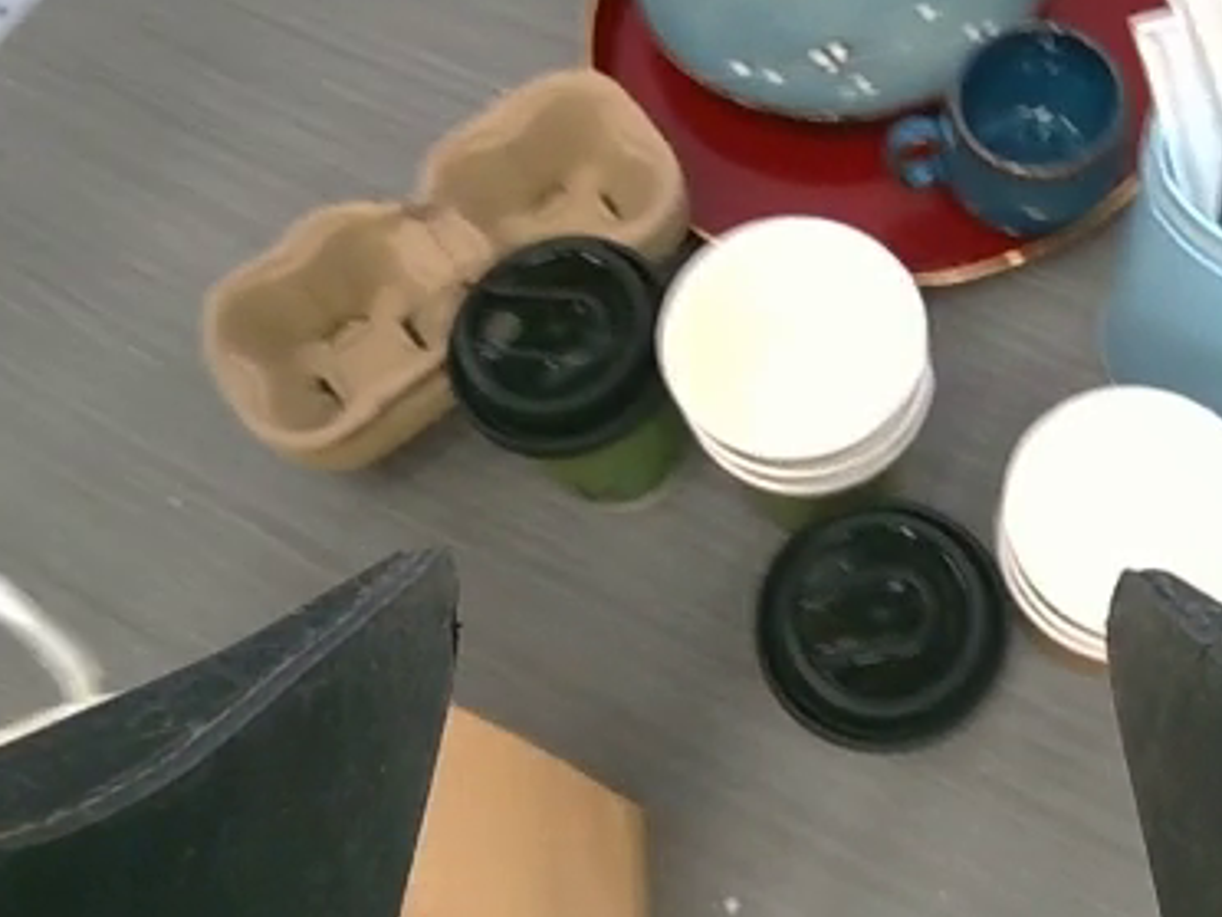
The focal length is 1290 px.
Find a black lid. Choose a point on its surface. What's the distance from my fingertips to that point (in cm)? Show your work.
Where the fingertips would meet: pixel (775, 598), depth ≈ 14.9 cm
Black lid: pixel (878, 599), depth ≈ 43.6 cm
Forward = object depth − fingertip depth = 43.6 − 14.9 = 28.7 cm
Right of the fingertips ≈ 2.9 cm
Down from the fingertips ≈ 3.5 cm
Straight-line distance = √(forward² + right² + down²) = √(28.7² + 2.9² + 3.5²) = 29.1 cm
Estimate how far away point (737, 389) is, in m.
0.428
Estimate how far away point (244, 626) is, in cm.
56.2
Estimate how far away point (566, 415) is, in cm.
45.8
